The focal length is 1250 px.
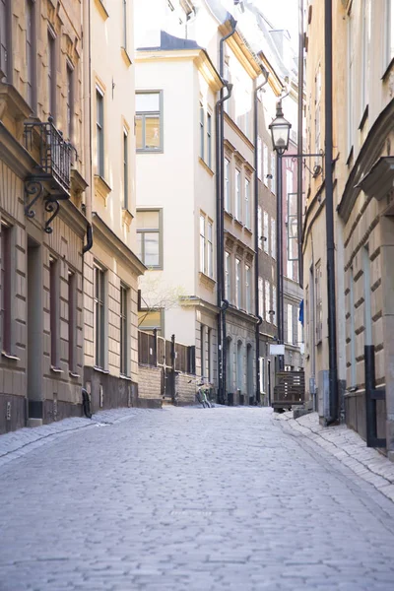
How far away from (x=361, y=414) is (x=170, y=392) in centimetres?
2083

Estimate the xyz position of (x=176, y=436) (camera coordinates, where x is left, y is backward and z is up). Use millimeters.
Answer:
(253, -15703, -1772)

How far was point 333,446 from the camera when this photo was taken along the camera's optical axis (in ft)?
50.3

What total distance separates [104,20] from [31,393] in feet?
34.9

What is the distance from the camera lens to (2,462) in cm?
1251

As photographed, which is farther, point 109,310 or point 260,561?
point 109,310

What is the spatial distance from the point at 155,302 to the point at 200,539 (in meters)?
32.3

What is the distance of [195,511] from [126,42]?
22.9 metres

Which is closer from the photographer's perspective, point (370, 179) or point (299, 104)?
point (370, 179)

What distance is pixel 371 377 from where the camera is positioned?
40.2 feet

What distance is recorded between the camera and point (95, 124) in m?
25.1

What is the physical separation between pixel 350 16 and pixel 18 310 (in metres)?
6.75

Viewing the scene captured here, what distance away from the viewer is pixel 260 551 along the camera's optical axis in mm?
6703

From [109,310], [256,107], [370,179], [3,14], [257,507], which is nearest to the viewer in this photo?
[257,507]

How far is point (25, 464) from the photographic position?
12.3 m

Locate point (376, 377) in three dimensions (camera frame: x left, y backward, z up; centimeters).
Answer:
(-201, -1399, -92)

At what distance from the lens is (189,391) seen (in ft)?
127

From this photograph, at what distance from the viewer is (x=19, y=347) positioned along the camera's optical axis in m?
17.3

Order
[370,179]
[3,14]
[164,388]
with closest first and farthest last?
[370,179] → [3,14] → [164,388]

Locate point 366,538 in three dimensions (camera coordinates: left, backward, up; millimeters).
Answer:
(-994, -7324, -1420)

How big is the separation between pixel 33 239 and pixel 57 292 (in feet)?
7.81

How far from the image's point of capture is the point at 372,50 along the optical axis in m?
14.2

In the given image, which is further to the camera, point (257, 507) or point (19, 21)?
point (19, 21)
